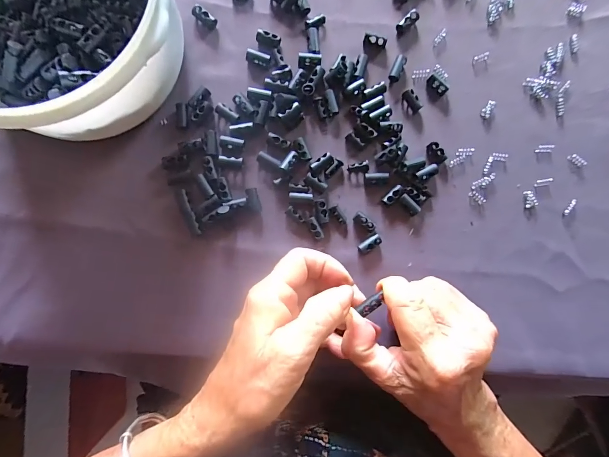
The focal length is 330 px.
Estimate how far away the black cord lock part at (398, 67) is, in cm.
25.6
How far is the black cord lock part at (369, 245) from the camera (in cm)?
25.2
